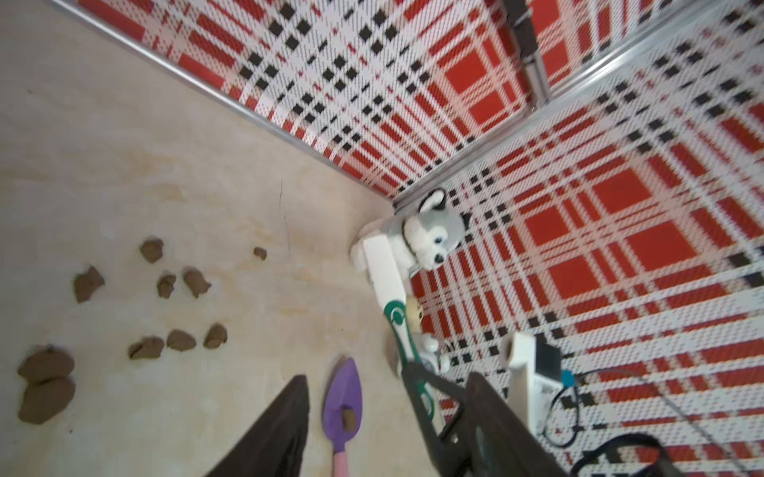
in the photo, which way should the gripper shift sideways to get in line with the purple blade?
left

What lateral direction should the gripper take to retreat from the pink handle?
right

